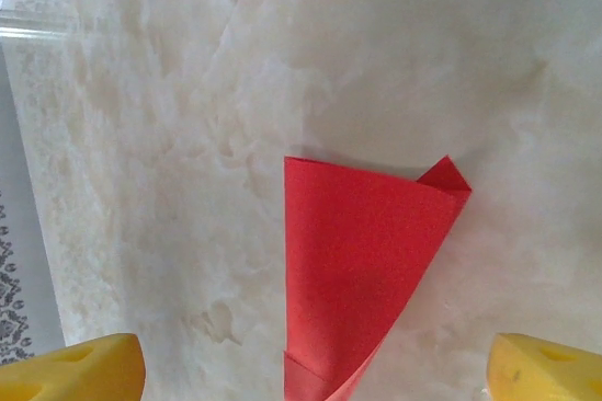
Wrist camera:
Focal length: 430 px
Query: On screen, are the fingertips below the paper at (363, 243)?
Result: yes
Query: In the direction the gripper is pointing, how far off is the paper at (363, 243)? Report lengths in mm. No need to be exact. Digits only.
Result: 70
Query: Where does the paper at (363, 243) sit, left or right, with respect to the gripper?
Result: right
